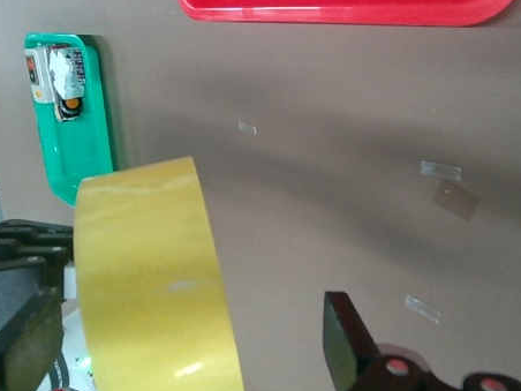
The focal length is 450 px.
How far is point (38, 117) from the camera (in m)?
0.883
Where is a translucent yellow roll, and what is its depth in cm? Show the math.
Position in the image: (150, 286)
Opposite edges: (81, 310), (221, 282)
Apparent span = sqrt((221 - 81)^2 + (310 - 282)^2) = 143 px
True span: about 4.7 cm
Distance = focal length * true span / apparent span = 450 * 4.7 / 143 = 14.8 cm
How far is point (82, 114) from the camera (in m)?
0.795
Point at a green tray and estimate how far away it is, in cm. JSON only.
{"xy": [76, 147], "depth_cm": 85.5}
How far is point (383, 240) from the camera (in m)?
0.402
